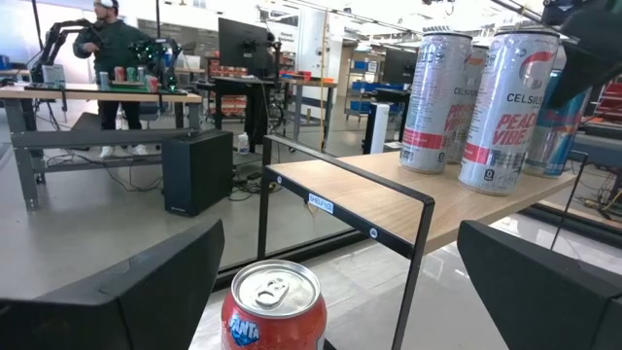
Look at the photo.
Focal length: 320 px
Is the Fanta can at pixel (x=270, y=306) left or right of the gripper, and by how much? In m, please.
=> 0.035 metres left.
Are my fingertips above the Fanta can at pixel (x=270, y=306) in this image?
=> Yes.
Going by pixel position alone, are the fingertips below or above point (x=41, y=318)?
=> Above.
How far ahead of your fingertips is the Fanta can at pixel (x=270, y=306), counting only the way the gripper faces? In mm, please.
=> 45 millimetres.
